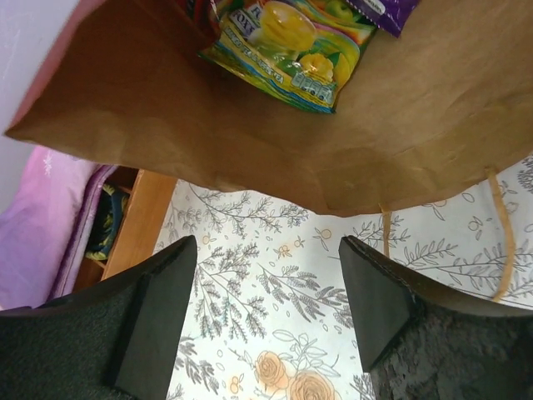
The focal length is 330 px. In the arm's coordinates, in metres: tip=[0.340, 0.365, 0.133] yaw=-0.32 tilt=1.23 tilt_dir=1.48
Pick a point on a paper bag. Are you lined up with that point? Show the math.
Paper bag: at (435, 106)
Going straight down, the gripper lands at: (359, 266)
Gap right in the picture ≈ 0.070 m
Gap up in the picture ≈ 0.113 m
Picture right, in the arm's axes = (cos(yaw), sin(yaw)) = (cos(-0.32), sin(-0.32)) = (0.949, -0.315)
Picture up, in the arm's axes = (-sin(yaw), cos(yaw)) = (0.315, 0.949)
Move = gap right × picture right + gap up × picture up = 0.070 × (0.949, -0.315) + 0.113 × (0.315, 0.949) = (0.102, 0.085) m
Target = tip + move = (0.340, 0.365) + (0.102, 0.085) = (0.442, 0.450) m
Distance to move = √(0.102² + 0.085²) = 0.133 m
Lined up (within 0.02 m)? 0.133 ≥ 0.02, so no
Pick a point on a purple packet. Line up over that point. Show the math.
Purple packet: at (389, 14)
Going straight down, the gripper lands at: (359, 266)
Gap right in the picture ≈ 0.049 m
Gap up in the picture ≈ 0.199 m
Picture right, in the arm's axes = (cos(yaw), sin(yaw)) = (cos(-0.32), sin(-0.32)) = (0.949, -0.315)
Picture up, in the arm's axes = (-sin(yaw), cos(yaw)) = (0.315, 0.949)
Move = gap right × picture right + gap up × picture up = 0.049 × (0.949, -0.315) + 0.199 × (0.315, 0.949) = (0.109, 0.173) m
Target = tip + move = (0.340, 0.365) + (0.109, 0.173) = (0.449, 0.538) m
Distance to move = √(0.109² + 0.173²) = 0.204 m
Lined up before moving (within 0.02 m)? 0.204 ≥ 0.02, so no
